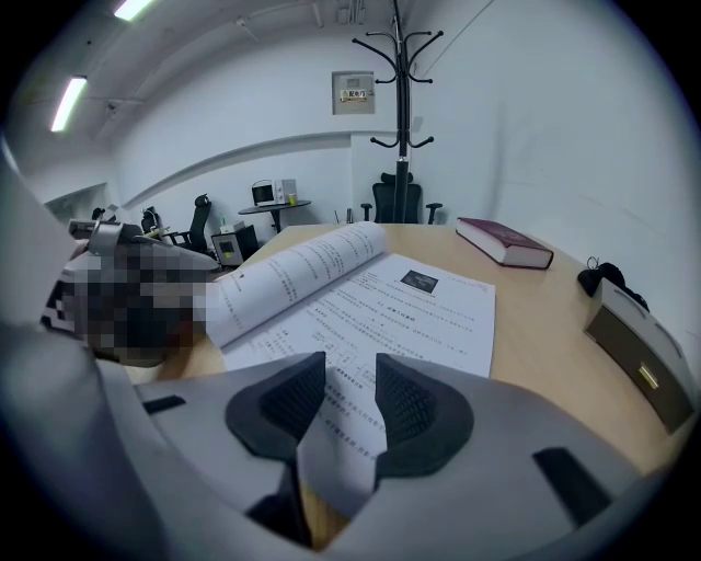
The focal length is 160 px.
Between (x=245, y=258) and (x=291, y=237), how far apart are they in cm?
180.2

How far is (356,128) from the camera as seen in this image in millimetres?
1426

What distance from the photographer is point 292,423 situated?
6.4cm

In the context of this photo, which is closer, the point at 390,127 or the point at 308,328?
the point at 308,328

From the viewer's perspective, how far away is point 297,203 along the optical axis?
4.986 ft

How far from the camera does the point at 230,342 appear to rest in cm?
11.9

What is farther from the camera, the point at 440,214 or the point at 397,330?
the point at 440,214

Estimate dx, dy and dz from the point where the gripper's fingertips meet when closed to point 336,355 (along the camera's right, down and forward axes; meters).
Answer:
(-0.002, 0.006, 0.007)

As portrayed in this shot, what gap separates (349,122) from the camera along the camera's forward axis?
1.391 meters

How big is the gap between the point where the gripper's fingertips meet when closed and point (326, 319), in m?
0.044

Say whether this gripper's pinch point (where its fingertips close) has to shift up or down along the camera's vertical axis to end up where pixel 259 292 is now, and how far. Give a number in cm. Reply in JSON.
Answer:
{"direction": "up", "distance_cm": 3.8}

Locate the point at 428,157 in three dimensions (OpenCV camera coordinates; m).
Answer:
(0.743, -1.106, 1.271)

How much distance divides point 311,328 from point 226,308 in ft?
0.239

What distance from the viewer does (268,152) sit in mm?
1609

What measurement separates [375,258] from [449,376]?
0.198 meters

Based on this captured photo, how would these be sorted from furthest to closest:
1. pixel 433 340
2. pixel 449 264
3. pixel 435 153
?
pixel 435 153 → pixel 449 264 → pixel 433 340

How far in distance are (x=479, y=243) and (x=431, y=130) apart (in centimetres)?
154.5

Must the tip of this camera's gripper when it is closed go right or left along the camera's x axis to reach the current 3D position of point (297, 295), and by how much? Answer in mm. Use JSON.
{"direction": "left", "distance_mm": 45}

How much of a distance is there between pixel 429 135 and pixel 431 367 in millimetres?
1854

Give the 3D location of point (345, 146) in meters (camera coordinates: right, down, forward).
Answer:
(-0.046, -1.466, 1.602)

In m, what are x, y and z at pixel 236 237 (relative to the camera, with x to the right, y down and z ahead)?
(-1.280, -0.427, 1.628)

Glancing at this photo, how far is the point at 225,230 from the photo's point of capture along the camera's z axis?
63.31 inches

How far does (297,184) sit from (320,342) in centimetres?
213.0

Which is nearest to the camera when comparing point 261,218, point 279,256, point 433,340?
point 433,340

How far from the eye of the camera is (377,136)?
1483 millimetres

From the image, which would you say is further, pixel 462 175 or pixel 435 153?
pixel 435 153

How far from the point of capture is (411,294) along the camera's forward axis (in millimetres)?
172
